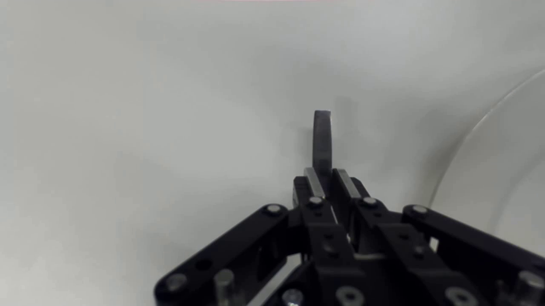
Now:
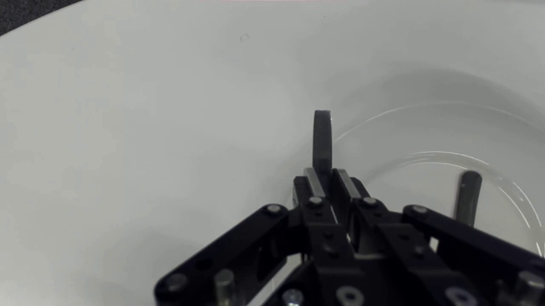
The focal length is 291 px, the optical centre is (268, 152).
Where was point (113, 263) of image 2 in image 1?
[190, 222]
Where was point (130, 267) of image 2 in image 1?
[209, 228]
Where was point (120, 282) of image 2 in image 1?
[196, 247]
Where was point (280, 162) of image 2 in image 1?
[420, 112]
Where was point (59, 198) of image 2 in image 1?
[132, 135]
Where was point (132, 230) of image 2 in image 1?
[217, 183]
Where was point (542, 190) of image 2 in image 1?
out of view
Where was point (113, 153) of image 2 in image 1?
[202, 83]
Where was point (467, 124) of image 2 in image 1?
out of view
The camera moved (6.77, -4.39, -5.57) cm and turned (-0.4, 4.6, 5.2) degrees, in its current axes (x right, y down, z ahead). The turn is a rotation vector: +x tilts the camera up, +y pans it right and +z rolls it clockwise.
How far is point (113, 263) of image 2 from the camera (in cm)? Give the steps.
Match in image 1: (190, 222)
Lens distortion: small
With the camera's turn undone = (190, 222) rotated by (0.4, -4.6, -5.2) degrees = (171, 230)
Parallax in x = 171 - 113 = 58 px
Pixels from centre = 171 - 268 = -97 px
Depth = (focal length * move right - pixels from centre * move ahead) / parallax = (291 * 6.77 - (-97) * (-5.57)) / 58 = (1970.07 - 540.29) / 58 = 1429.78 / 58 = 24.7 cm
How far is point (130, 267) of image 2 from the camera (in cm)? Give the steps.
Match in image 1: (209, 228)
Lens distortion: small
With the camera's turn undone = (209, 228) rotated by (0.4, -4.6, -5.2) degrees = (192, 233)
Parallax in x = 192 - 130 = 62 px
Pixels from centre = 192 - 268 = -76 px
Depth = (focal length * move right - pixels from centre * move ahead) / parallax = (291 * 6.77 - (-76) * (-5.57)) / 62 = (1970.07 - 423.32) / 62 = 1546.75 / 62 = 24.9 cm
